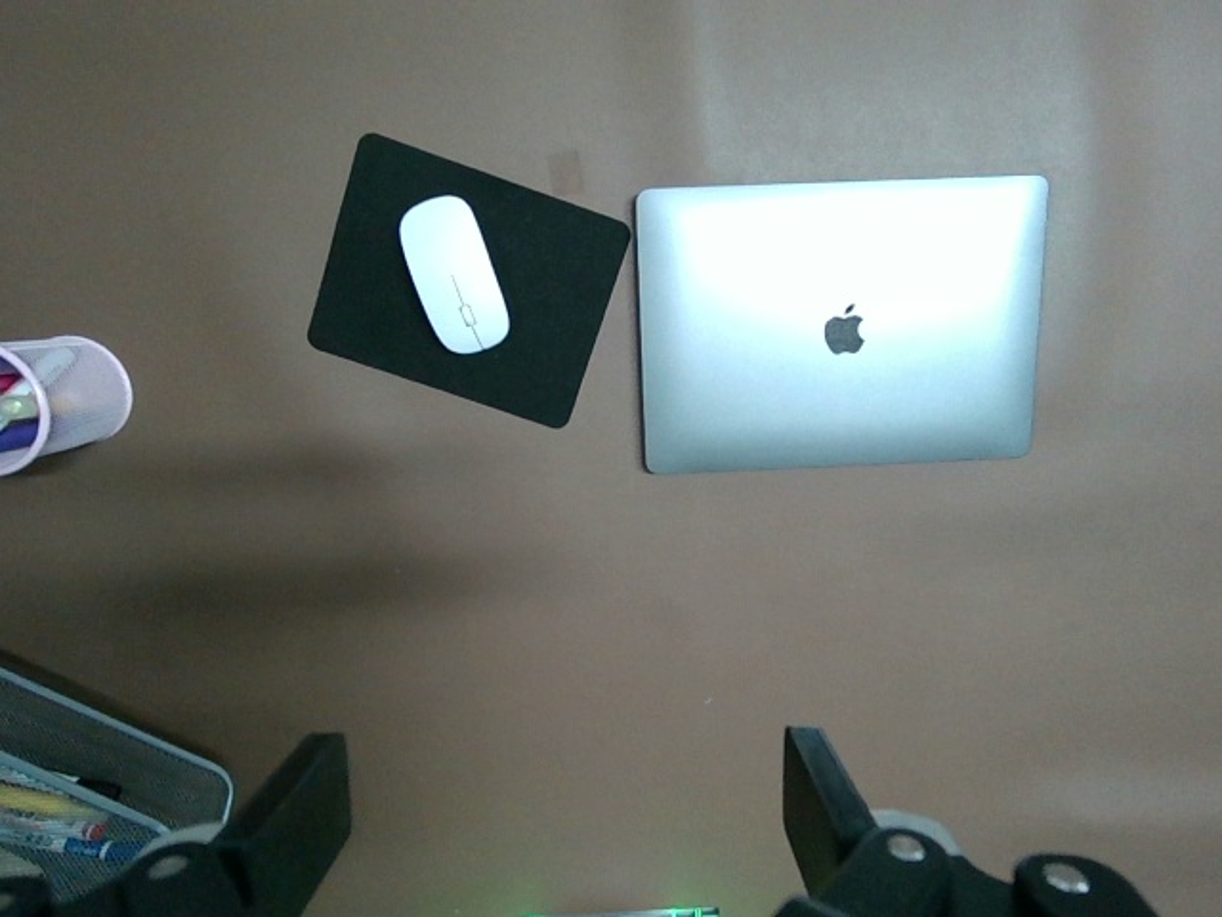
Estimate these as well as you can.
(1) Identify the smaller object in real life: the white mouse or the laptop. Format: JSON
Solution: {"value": "white mouse"}
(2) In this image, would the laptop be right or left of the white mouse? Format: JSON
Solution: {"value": "right"}
